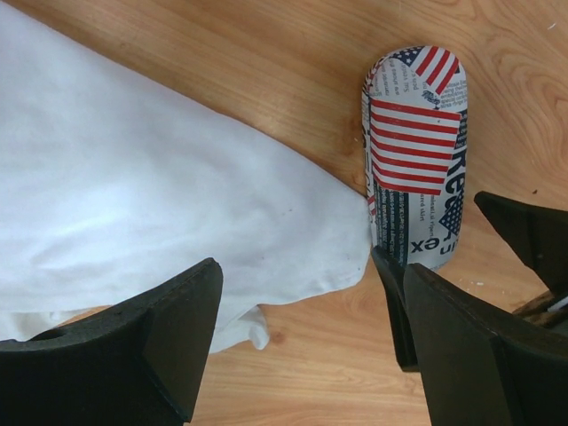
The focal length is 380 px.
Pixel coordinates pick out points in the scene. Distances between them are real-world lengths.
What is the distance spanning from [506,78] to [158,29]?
229 millimetres

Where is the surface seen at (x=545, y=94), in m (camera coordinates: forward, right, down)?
(0.273, 0.197, -0.090)

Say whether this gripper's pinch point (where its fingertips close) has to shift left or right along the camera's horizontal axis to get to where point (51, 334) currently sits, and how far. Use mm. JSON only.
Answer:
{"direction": "left", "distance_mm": 58}

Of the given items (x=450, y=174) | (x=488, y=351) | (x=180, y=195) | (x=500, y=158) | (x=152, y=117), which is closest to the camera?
(x=488, y=351)

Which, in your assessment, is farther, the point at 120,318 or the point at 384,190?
the point at 384,190

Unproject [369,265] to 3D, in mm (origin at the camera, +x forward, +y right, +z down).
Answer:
(299, 68, 42)

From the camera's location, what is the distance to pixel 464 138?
0.23 metres

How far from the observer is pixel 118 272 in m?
0.22

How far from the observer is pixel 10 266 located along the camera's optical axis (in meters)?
0.20

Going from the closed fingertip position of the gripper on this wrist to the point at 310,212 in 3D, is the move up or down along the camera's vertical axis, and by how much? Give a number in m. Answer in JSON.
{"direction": "up", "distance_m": 0.020}

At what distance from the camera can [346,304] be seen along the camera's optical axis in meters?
0.31

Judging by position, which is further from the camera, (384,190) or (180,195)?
(384,190)

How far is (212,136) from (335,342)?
210mm

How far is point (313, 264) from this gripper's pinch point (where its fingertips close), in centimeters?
11.8

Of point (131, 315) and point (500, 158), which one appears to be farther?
point (500, 158)

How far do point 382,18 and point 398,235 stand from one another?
13.3cm

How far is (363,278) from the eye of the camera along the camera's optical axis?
0.30 meters

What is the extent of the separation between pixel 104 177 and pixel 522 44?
0.28 meters

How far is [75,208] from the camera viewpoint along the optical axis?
0.19 m

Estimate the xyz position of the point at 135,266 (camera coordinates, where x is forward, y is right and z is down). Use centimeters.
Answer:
(22.2, -8.3, 3.0)

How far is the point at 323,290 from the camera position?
0.912ft

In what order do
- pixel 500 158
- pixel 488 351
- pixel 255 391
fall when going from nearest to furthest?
pixel 488 351
pixel 500 158
pixel 255 391

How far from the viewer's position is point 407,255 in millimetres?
259

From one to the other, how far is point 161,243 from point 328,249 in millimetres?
111

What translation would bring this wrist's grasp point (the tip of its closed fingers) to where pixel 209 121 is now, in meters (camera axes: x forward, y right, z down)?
(0.055, -0.049, -0.068)

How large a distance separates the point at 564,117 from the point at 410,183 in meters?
0.17

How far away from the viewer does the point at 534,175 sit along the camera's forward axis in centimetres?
30.6
